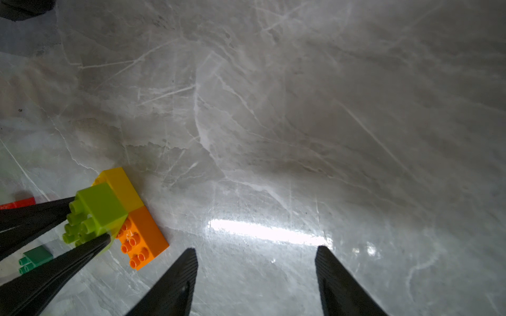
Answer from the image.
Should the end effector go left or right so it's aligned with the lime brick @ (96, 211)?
The answer is left.
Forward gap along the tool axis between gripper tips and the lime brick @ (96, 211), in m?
About 0.037 m along the axis.
